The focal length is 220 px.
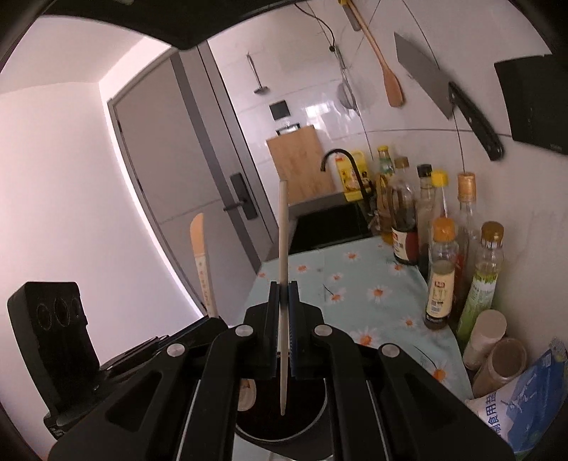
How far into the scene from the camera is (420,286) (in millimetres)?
398

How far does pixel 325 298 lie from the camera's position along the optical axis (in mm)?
497

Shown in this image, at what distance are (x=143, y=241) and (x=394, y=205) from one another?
5.211 feet

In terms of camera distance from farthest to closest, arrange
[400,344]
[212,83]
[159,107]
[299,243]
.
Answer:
[159,107], [212,83], [299,243], [400,344]

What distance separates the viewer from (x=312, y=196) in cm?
112.1

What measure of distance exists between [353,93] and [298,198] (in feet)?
2.03

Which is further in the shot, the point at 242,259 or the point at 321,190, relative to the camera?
the point at 242,259

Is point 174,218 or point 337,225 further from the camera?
point 174,218

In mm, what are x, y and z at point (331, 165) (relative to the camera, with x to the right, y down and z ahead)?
(250, -351, 1040)

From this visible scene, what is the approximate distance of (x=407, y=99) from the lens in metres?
0.36

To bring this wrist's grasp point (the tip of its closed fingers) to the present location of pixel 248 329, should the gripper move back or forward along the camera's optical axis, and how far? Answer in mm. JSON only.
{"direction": "back", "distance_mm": 47}

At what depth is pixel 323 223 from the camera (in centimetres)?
108.1

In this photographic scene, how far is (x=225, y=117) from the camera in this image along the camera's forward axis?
1.03 metres

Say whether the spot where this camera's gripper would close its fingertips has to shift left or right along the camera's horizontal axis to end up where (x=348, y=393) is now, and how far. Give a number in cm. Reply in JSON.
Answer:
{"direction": "right", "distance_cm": 1.8}

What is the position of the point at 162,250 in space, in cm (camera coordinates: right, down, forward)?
(-92.8, 11.7, 151.1)

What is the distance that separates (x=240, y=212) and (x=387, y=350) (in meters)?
1.26

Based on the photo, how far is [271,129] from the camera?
1.03 metres

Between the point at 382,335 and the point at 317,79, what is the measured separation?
42.63 inches

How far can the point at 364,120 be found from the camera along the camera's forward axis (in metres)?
0.85

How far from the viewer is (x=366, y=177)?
0.97 m

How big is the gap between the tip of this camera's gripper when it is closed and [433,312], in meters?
0.31

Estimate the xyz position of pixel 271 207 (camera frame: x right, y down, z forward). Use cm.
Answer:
(-5.8, -15.7, 122.4)

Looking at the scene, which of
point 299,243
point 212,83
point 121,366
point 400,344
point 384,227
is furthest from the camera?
point 212,83

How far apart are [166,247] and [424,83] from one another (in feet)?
5.61

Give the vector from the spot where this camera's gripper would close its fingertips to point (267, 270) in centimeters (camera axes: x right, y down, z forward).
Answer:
(-4.8, 7.8, 58.8)

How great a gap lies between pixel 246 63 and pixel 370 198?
94.6 cm

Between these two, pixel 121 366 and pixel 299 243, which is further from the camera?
pixel 299 243
